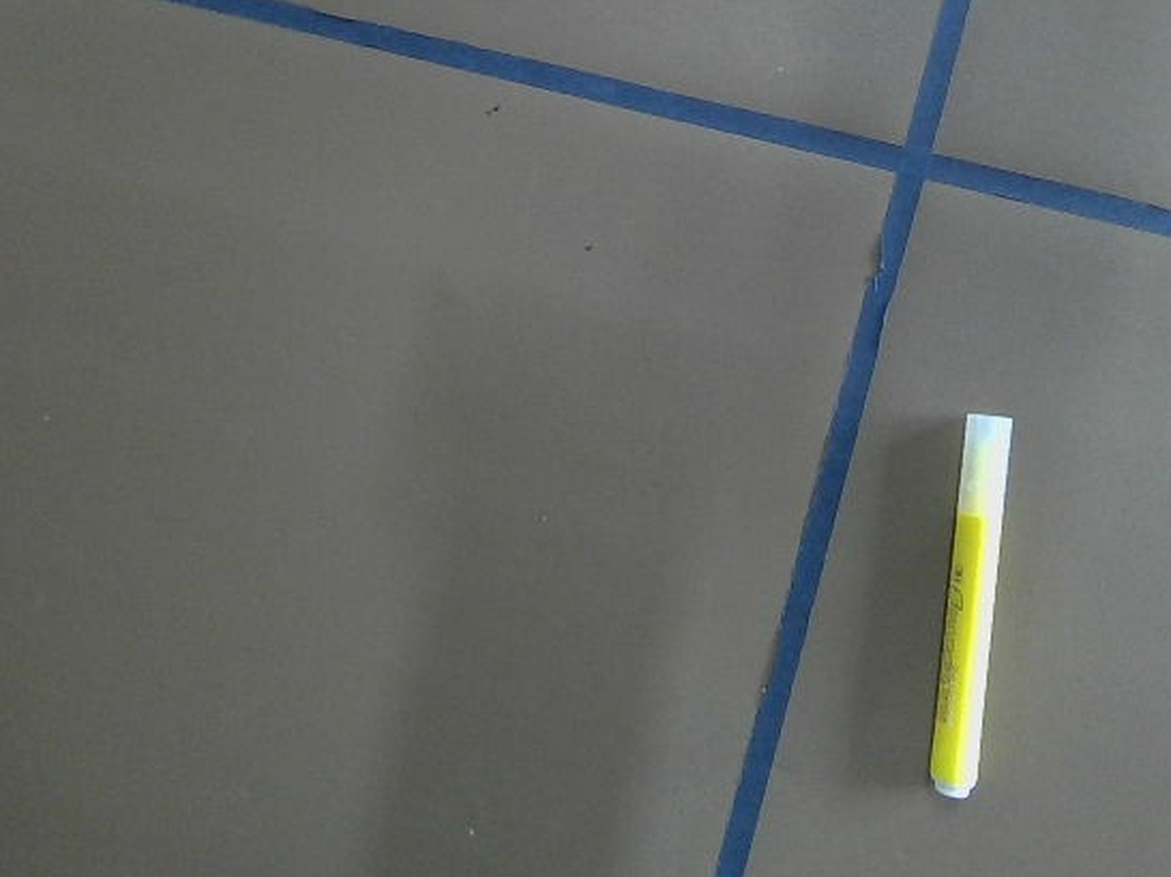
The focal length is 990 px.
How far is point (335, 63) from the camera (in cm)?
38.7
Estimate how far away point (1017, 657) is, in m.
0.36
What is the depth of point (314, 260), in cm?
38.3
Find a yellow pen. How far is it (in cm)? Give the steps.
Position in the image: (959, 702)
Edge pixels: (951, 795), (988, 418)
Span in pixels = sqrt((988 - 951)^2 + (795 - 418)^2) = 379 px
True span ≈ 13.2 cm
Depth = focal length * true span / span in pixels = 990 * 13.2 / 379 = 34.5 cm
